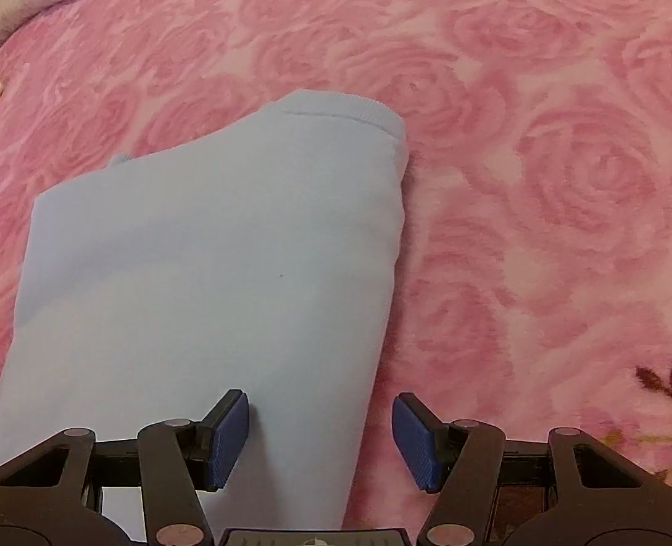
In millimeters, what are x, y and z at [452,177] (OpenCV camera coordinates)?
(60, -49, 228)

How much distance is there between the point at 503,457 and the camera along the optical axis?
86 mm

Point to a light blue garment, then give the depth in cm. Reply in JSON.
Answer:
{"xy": [205, 261], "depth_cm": 16.8}

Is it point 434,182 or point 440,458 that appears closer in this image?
point 440,458

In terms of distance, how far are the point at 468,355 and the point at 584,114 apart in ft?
0.52

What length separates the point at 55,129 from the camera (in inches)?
17.38

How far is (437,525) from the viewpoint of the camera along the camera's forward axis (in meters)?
0.06

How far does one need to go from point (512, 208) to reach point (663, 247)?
7.8 centimetres

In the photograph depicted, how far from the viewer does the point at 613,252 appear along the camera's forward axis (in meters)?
0.18

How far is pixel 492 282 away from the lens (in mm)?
196

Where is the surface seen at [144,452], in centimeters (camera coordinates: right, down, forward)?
(-3.7, 3.5, 7.9)

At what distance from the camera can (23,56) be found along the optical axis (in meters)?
0.65

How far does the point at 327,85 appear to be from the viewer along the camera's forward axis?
0.30 metres

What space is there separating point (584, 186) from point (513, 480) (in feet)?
0.56

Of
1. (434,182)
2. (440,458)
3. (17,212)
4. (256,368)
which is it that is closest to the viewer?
(440,458)

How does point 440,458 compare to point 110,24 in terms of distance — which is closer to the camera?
point 440,458

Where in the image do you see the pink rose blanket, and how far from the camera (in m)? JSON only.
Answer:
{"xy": [594, 144], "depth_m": 0.213}

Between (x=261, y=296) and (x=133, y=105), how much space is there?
1.108 ft

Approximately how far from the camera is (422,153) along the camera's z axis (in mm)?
242
